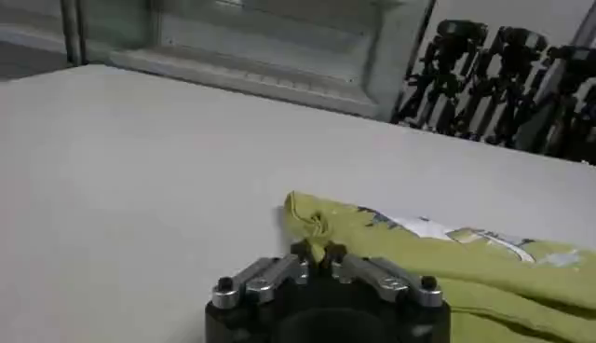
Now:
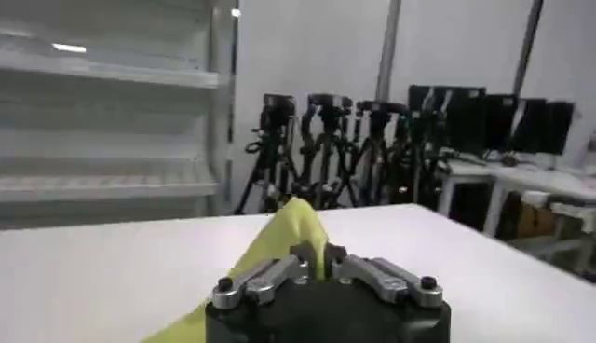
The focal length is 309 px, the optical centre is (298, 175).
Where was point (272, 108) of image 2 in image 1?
[452, 36]
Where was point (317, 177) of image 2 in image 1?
[475, 126]
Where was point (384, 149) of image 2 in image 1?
[569, 112]
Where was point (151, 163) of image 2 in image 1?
[312, 76]
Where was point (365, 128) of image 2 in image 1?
[550, 81]
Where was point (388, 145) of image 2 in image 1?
[577, 109]
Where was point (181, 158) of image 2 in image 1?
[336, 78]
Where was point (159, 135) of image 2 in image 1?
[323, 50]
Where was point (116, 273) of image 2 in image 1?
[345, 148]
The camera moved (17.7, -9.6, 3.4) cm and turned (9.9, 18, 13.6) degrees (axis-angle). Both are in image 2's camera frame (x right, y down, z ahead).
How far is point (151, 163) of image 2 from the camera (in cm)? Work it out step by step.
Match in image 1: (312, 76)
Lens distortion: small
With the camera's turn undone = (312, 76) rotated by (-9.9, -18, -13.6) degrees = (197, 140)
Shift in x = 197 - 151 = 46 px
Pixels from centre = 197 - 298 = -101 px
Depth = (focal length × move right - pixels from centre × move ahead) / shift = (309 × 17.7 - (-101) × 3.4) / 46 = (5469.3 - (-343.4)) / 46 = 5812.7 / 46 = 126.4 cm
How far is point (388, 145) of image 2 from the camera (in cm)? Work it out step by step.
Match in image 1: (577, 109)
Lens distortion: small
With the camera's turn undone = (577, 109) rotated by (-9.9, -18, -13.6) degrees = (420, 130)
Shift in x = 420 - 388 = 32 px
Pixels from centre = 420 - 298 = 122 px
Depth = (focal length × move right - pixels from centre × move ahead) / shift = (309 × 17.7 - 122 × 3.4) / 32 = (5469.3 - 414.8) / 32 = 5054.5 / 32 = 158.0 cm
